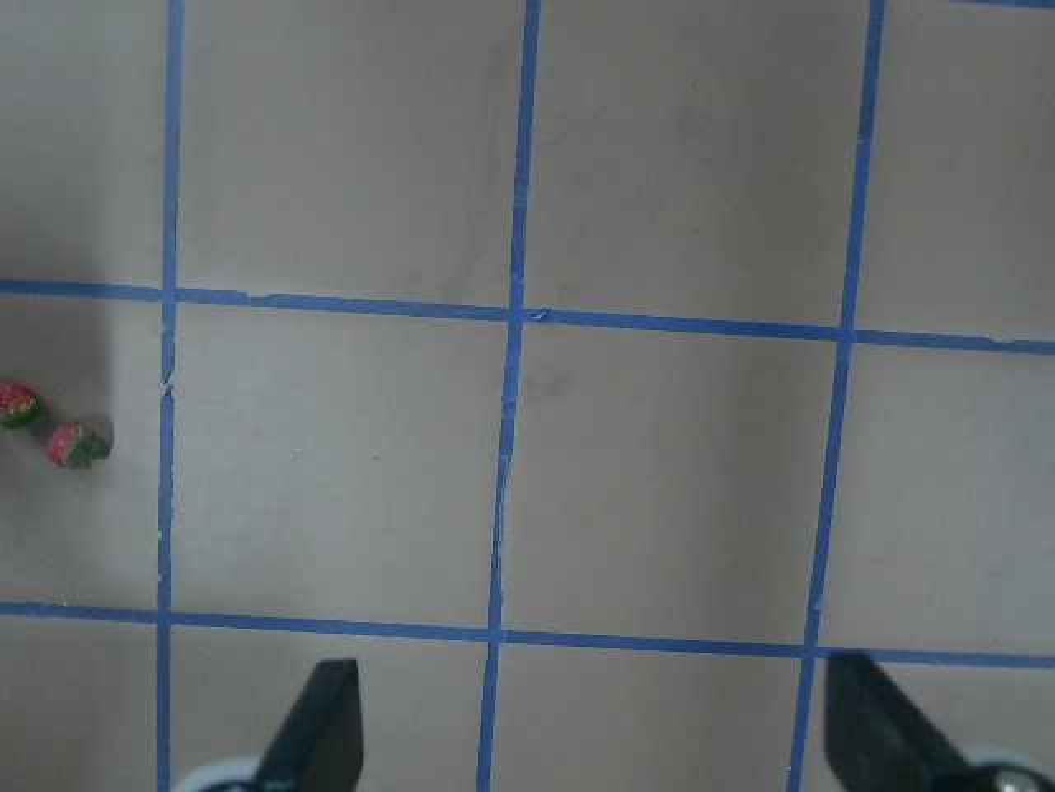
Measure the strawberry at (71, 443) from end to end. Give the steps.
True size ≈ 3.1 cm
Endpoints: (57, 429), (91, 463)
Size in the image = √((91 − 57)² + (463 − 429)²) = 48 px
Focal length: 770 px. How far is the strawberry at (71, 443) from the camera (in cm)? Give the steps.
Depth = focal length × true size ÷ size in the image = 770 × 3.1 ÷ 48 = 49.7 cm
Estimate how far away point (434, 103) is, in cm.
52.7
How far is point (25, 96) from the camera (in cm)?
52.1
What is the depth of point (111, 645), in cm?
56.3
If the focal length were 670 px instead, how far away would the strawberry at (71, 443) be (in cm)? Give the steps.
Depth = focal length × true size ÷ size in the image = 670 × 3.1 ÷ 48 = 43.3 cm
